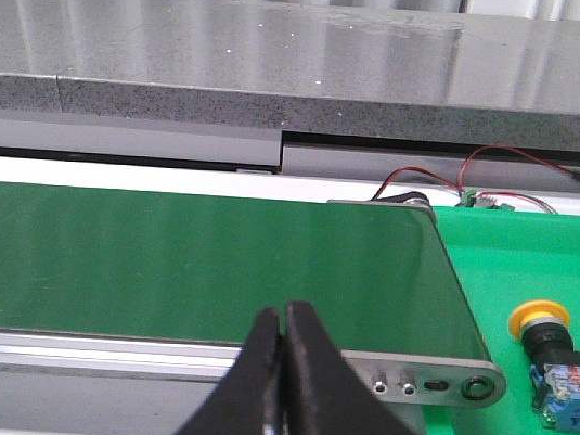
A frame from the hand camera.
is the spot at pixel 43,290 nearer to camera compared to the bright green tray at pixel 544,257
yes

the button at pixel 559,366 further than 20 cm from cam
yes

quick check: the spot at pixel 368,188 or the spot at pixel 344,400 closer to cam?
the spot at pixel 344,400

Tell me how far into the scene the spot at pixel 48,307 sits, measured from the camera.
approximately 28.0 cm

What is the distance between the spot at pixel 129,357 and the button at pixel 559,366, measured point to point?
approximately 23.1 cm

